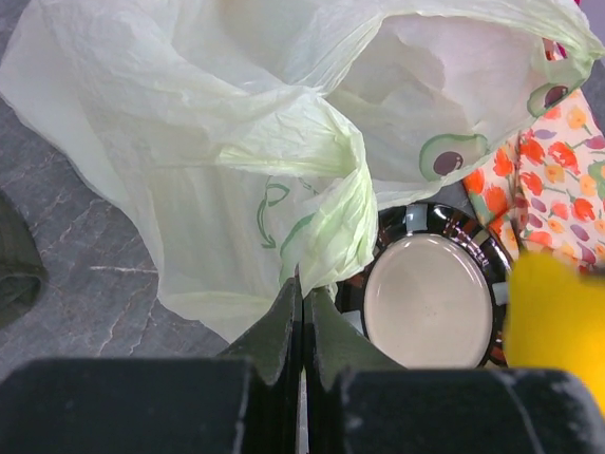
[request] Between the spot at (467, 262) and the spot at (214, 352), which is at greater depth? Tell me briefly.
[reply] the spot at (467, 262)
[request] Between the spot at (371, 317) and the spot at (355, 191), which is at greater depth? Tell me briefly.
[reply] the spot at (371, 317)
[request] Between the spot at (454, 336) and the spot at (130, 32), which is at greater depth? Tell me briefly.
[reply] the spot at (454, 336)
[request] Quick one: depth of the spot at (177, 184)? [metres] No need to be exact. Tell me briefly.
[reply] 0.20 m from the camera.
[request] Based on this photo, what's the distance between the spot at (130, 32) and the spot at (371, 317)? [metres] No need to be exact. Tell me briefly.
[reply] Somewhere around 0.31 m.
